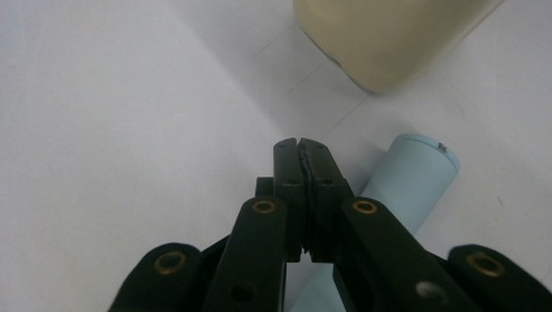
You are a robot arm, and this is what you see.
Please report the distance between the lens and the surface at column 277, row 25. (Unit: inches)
6.6 in
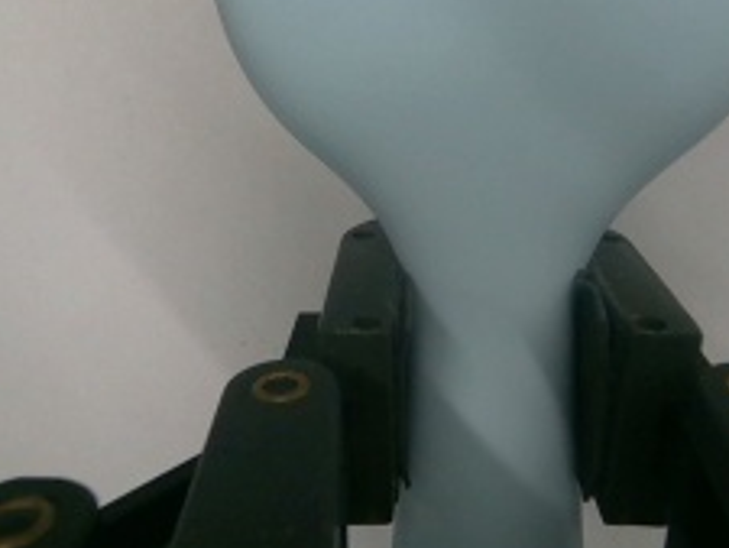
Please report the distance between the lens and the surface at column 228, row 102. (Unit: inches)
6.8 in
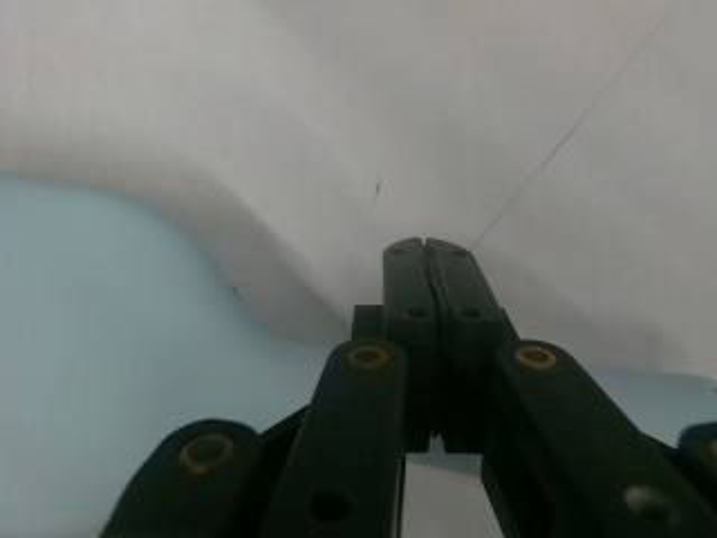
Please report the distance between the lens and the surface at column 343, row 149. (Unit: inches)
5.3 in
